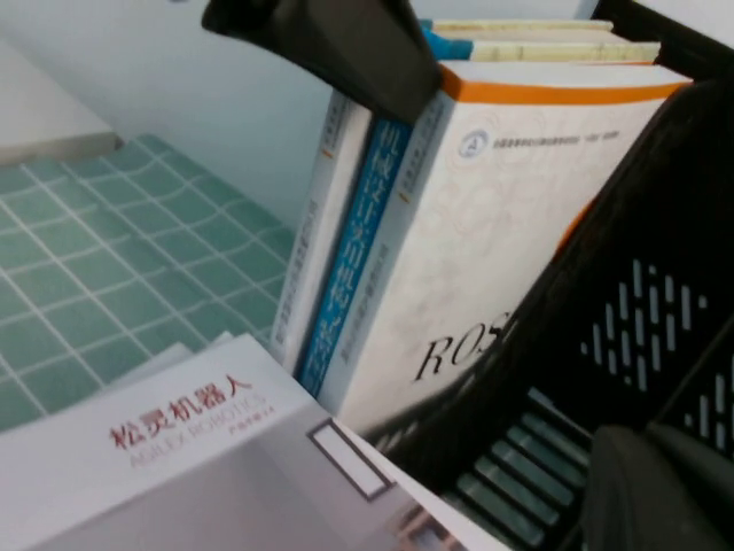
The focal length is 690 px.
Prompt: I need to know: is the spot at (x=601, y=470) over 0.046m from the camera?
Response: Yes

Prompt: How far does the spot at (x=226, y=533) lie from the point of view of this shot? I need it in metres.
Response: 0.253

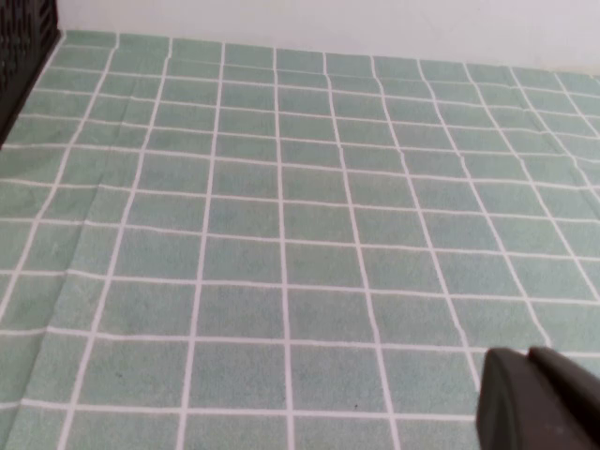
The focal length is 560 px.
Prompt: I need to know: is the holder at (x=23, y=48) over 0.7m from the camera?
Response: No

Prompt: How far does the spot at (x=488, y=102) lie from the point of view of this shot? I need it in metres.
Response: 0.520

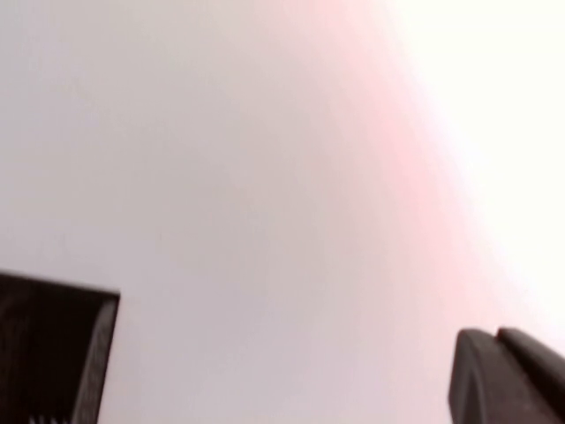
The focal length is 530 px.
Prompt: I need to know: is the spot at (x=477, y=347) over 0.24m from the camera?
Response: No

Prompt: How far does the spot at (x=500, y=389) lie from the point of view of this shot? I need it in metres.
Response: 0.086

